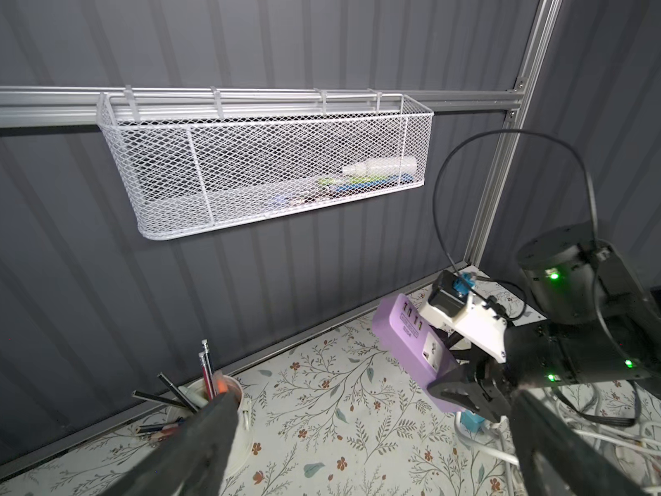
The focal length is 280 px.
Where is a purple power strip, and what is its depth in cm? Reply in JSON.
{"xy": [403, 331], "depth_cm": 32.1}
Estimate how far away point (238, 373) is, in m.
0.554
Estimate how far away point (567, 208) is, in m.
0.660
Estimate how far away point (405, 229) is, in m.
0.698
